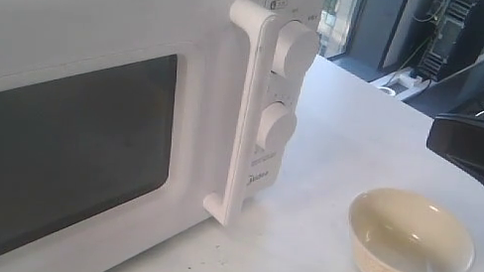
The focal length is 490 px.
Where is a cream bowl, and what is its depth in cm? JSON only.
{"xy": [412, 248], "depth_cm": 50.6}
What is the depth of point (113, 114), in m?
0.315
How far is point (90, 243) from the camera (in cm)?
37.8
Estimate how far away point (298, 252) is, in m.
0.498
